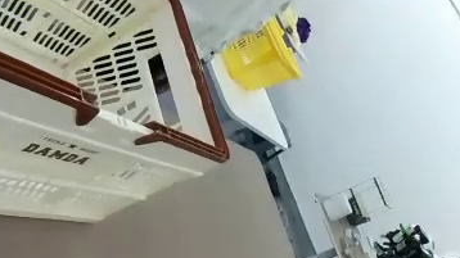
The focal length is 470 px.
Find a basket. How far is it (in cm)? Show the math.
Pixel: (260, 60)
Opposite edges: (230, 74), (287, 46)
Size in pixels = √((287 - 230)² + (74 - 46)²) = 64 px
Physical size ≈ 21.9 cm
Distance from the camera = focal length × physical size / size in pixels = 470 × 21.9 / 64 = 160.8 cm
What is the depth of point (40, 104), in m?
0.284
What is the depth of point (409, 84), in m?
4.274
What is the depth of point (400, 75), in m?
4.315
